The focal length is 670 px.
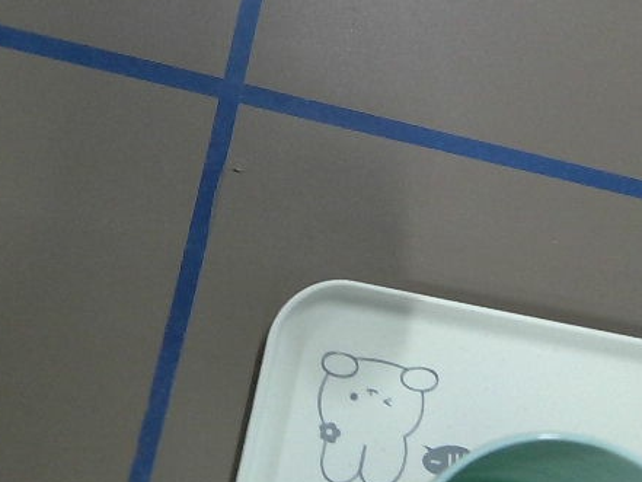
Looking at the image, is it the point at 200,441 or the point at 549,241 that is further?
the point at 549,241

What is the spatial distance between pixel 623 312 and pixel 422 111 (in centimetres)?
15.2

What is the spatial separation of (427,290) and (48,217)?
18.8 cm

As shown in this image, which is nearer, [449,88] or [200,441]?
[200,441]

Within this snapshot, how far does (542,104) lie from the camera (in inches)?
14.05

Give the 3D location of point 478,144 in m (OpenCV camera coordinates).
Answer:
(0.082, -0.050, 0.351)

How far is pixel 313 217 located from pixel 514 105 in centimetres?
12.4

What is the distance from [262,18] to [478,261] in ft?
0.54

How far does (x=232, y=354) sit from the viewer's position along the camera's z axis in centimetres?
32.7

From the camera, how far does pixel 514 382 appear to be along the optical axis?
1.134ft

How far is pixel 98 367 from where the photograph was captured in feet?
1.04

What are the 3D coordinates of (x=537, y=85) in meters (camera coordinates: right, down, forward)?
(0.116, -0.083, 0.357)

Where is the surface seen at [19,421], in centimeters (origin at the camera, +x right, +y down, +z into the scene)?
(-13.9, 8.3, 31.2)

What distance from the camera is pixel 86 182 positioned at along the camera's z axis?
321 mm

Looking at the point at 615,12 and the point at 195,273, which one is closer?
the point at 195,273

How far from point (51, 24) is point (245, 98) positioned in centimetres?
9.8

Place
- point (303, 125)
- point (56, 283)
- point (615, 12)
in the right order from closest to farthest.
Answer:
point (56, 283)
point (303, 125)
point (615, 12)

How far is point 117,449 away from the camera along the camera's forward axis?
318 mm

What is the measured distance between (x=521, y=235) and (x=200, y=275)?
16.7 cm

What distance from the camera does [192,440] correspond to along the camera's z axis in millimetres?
323

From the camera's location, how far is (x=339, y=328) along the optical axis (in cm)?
33.3

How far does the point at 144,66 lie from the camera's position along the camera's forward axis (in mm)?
327

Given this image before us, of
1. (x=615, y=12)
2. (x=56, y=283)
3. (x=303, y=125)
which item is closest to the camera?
(x=56, y=283)
